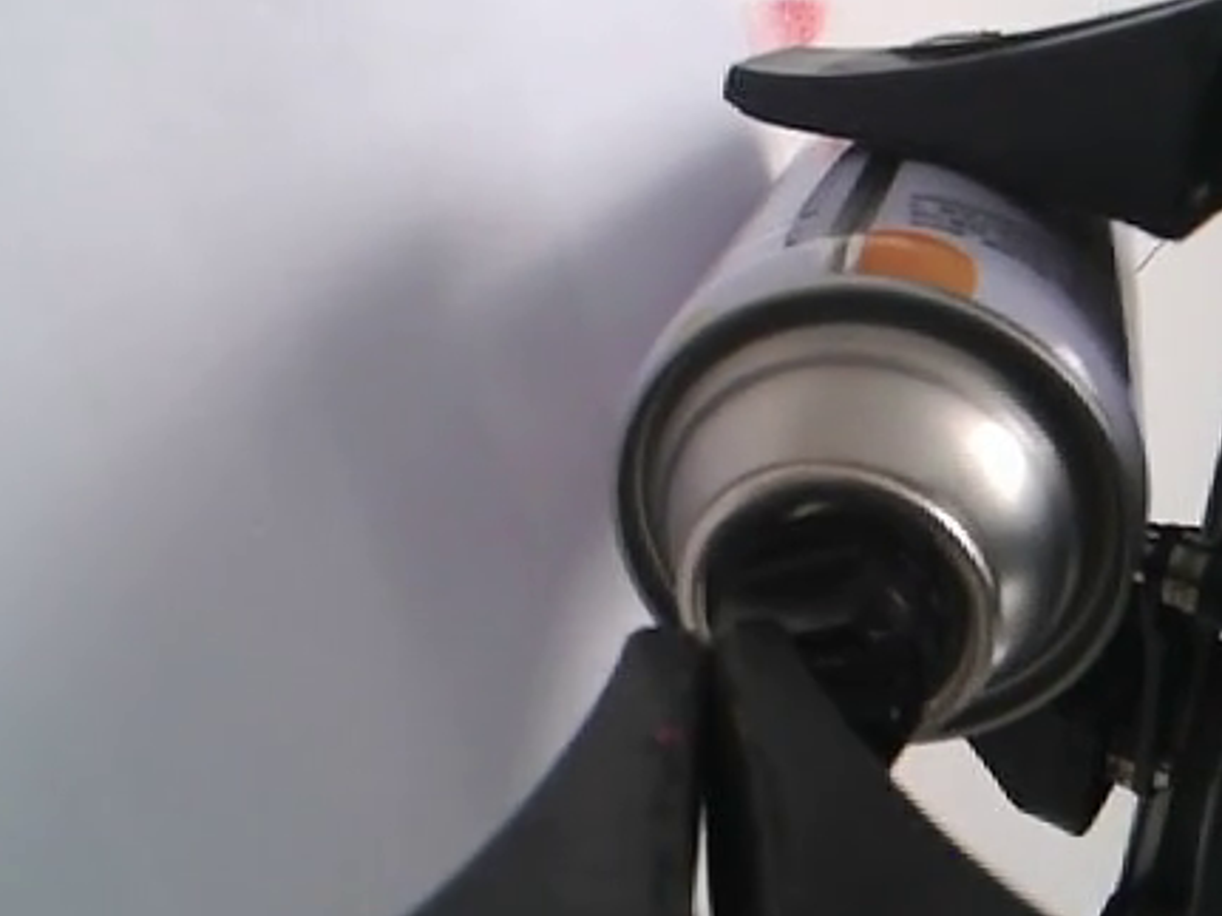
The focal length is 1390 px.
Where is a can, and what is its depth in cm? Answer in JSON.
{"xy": [880, 452], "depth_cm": 13.9}
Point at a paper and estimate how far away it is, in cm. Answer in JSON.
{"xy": [276, 160], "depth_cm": 20.6}
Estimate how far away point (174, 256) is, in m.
0.195
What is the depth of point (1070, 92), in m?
0.169
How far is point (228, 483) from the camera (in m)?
0.205
